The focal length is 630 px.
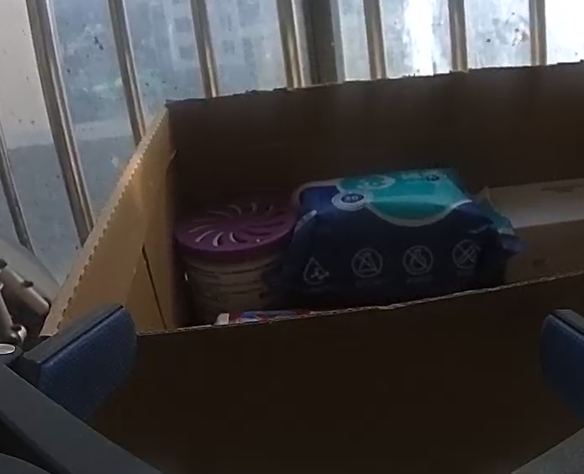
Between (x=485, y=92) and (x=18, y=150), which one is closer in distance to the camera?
(x=485, y=92)

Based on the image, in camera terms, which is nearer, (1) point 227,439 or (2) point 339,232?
(1) point 227,439

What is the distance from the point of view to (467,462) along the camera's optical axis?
19.2 centimetres

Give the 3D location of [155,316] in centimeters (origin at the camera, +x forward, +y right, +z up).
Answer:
(28.9, -6.3, -3.7)

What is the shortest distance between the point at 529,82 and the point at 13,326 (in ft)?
2.112

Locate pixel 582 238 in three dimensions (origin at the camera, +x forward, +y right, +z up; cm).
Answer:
(34.6, 16.9, -0.3)

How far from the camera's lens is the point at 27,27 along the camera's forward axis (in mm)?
883

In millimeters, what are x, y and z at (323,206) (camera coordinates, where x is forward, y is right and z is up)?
(339, 16, 16)

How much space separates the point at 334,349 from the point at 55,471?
109 millimetres

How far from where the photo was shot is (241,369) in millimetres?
173

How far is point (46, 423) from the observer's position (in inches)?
3.07

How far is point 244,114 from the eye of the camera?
14.75 inches

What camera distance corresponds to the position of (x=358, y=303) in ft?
1.125

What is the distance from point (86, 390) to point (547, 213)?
305 mm

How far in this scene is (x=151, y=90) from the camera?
0.949m

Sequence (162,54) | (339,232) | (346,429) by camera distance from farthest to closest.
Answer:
(162,54) > (339,232) > (346,429)

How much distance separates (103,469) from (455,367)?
0.419 feet

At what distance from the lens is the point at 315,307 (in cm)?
34.4

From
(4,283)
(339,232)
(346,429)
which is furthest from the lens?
(4,283)

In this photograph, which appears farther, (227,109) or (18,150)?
(18,150)

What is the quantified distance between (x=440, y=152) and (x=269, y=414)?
0.249m

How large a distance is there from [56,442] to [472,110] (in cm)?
35.0

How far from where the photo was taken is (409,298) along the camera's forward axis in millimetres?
340
